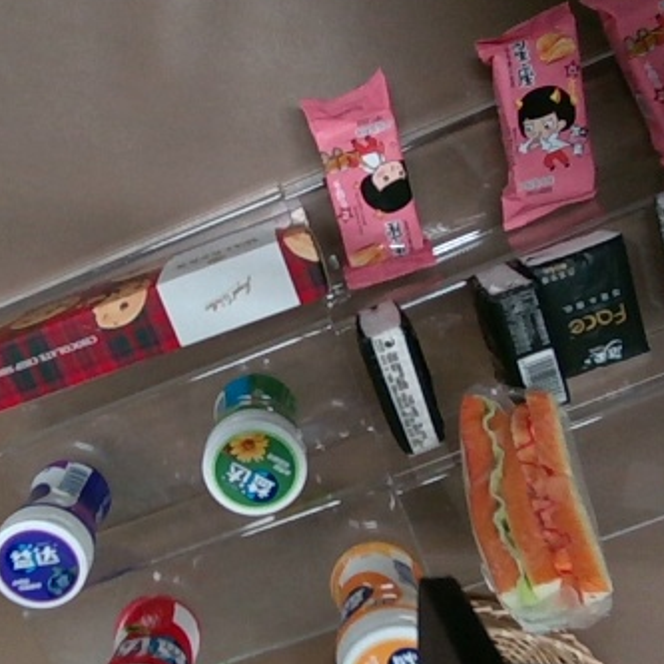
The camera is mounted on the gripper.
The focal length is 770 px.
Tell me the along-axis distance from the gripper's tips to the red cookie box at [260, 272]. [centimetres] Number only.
28.8
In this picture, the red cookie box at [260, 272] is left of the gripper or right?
right
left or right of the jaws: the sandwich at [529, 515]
right
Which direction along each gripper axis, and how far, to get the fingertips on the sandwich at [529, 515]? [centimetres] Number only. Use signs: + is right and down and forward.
(13.5, 5.7, 18.3)
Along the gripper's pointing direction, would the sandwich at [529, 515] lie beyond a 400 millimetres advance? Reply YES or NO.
NO
